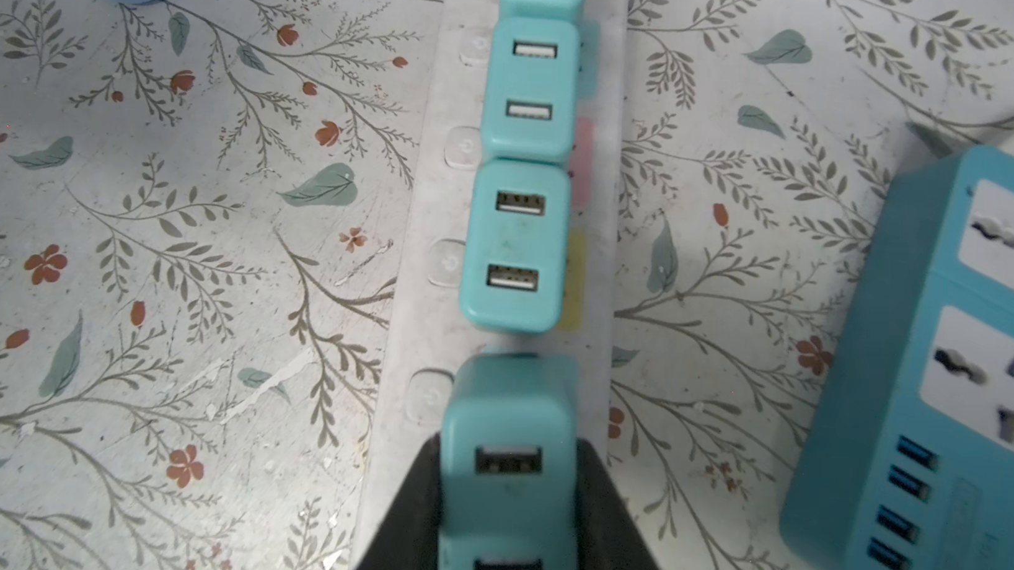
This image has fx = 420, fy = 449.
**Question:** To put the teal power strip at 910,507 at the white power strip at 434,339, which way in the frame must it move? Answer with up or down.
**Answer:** up

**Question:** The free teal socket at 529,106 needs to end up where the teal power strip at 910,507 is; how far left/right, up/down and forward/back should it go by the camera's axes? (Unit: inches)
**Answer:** 4.7 inches right, then 4.4 inches down, then 0.6 inches forward

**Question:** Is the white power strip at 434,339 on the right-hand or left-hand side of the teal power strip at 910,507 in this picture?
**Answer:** left

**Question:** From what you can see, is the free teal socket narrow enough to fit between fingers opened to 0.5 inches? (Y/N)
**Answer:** N

